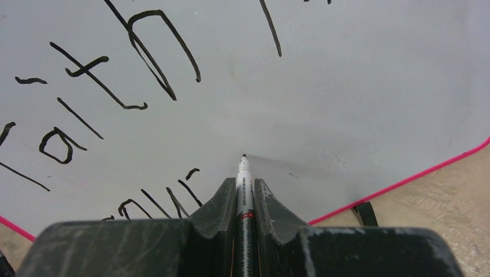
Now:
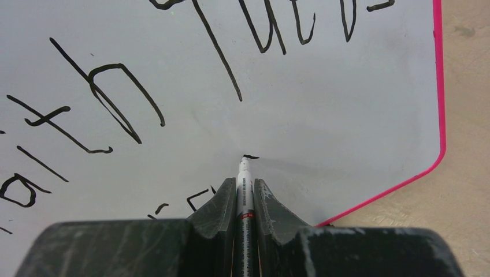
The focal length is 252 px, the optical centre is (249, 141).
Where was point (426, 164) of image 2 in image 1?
[476, 139]
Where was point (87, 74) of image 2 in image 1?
[126, 21]
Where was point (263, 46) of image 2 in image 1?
out of view
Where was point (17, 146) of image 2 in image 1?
[57, 98]
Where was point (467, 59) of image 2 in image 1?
out of view
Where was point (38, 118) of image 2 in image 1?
[78, 68]
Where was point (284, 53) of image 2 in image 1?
[329, 3]
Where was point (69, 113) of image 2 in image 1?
[107, 64]
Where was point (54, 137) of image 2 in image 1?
[92, 89]
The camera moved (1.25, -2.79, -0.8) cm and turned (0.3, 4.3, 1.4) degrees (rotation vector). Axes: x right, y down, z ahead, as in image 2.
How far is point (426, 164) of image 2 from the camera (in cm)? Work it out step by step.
Match in image 1: (476, 139)
Lens distortion: small
Without the rotation = (476, 139) rotated by (-0.3, -4.3, -1.4) degrees = (444, 135)
Shift in y = 135 - 164 = -29 px
Pixels from centre = 135 - 141 = -6 px
Depth = (focal length · move down - pixels from centre · move ahead) / shift = (252 · (-2.79) - (-6) · (-0.8)) / (-29) = (-703.08 - 4.8) / (-29) = -707.88 / (-29) = 24.4 cm
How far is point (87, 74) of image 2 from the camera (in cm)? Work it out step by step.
Match in image 1: (126, 21)
Lens distortion: small
Without the rotation = (126, 21) rotated by (-0.3, -4.3, -1.4) degrees = (99, 21)
Shift in y = 21 - 74 = -53 px
Pixels from centre = 21 - 141 = -120 px
Depth = (focal length · move down - pixels from centre · move ahead) / shift = (252 · (-2.79) - (-120) · (-0.8)) / (-53) = (-703.08 - 96) / (-53) = -799.08 / (-53) = 15.1 cm
